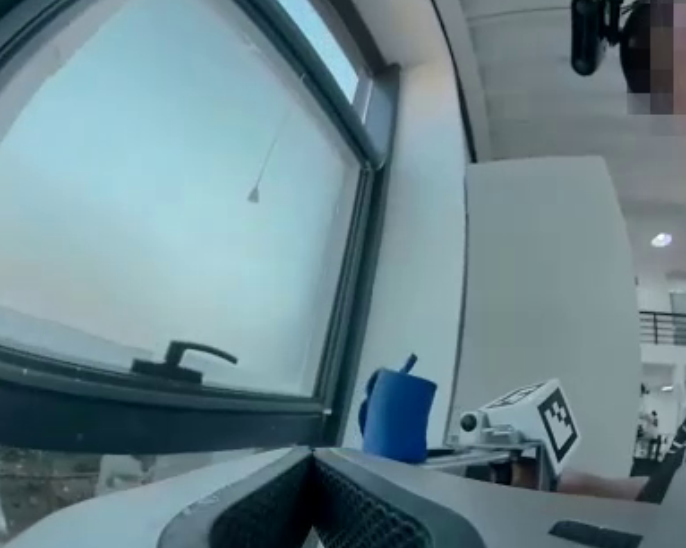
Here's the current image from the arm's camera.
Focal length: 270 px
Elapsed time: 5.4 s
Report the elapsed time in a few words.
5.4 seconds

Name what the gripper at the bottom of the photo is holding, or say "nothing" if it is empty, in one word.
Nothing

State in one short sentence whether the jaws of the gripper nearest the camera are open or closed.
The gripper's jaws look closed, with their tips meeting.

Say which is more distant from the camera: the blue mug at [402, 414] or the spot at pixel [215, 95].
the spot at pixel [215, 95]

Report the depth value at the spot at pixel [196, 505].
about 0.048 m

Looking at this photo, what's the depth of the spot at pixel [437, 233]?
about 0.803 m

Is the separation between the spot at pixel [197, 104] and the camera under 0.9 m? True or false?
true

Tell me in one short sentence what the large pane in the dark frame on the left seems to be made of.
It seems to be made of glass.

